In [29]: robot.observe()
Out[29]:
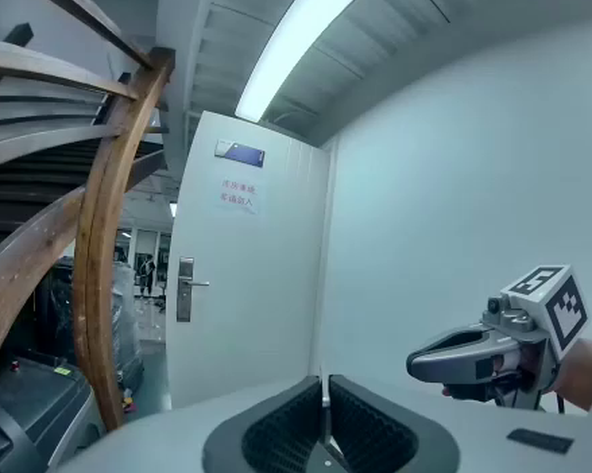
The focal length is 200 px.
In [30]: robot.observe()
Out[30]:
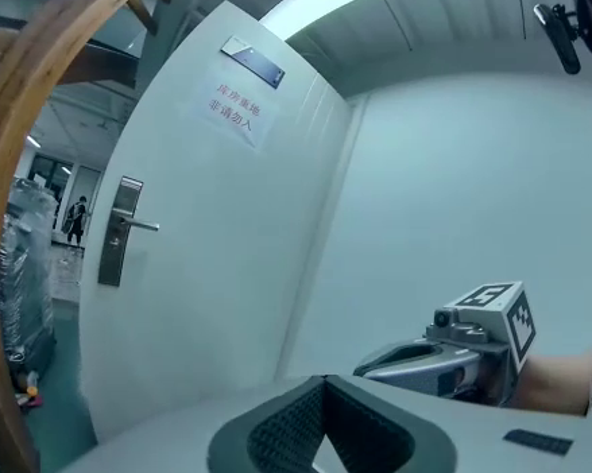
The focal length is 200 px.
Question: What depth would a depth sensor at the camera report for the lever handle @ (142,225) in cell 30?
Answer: It's 586 millimeters away.

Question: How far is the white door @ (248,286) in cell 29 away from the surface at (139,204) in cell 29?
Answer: 4191 millimeters or so.

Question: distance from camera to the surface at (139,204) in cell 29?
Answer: Approximately 3892 millimeters.

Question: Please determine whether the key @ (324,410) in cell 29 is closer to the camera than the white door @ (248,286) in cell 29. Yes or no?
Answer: yes

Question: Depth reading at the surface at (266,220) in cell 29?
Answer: It's roughly 1274 millimeters from the lens.

